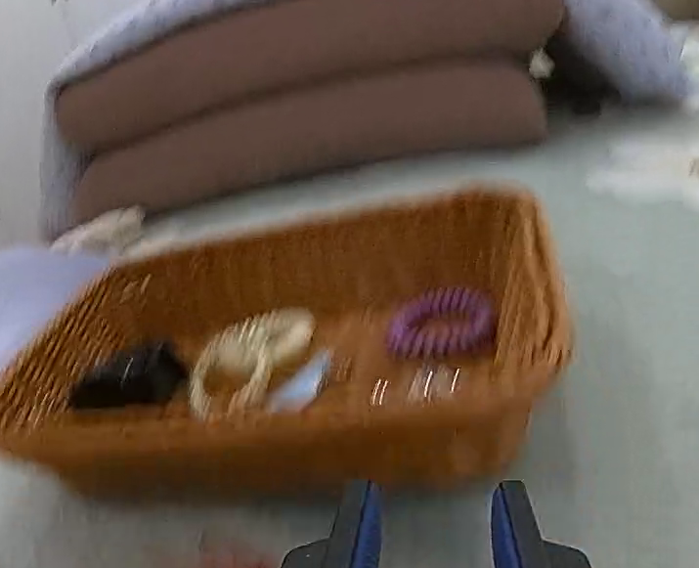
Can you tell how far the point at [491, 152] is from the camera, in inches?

I'd say 23.9 inches.

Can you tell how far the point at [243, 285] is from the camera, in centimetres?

I'd estimate 36.9 centimetres.

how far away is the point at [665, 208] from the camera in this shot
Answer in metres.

About 0.391 metres.

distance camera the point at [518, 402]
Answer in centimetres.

Estimated at 17.1 centimetres.

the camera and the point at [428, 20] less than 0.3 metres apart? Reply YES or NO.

NO

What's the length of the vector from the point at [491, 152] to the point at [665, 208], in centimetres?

It's about 24.5 centimetres.

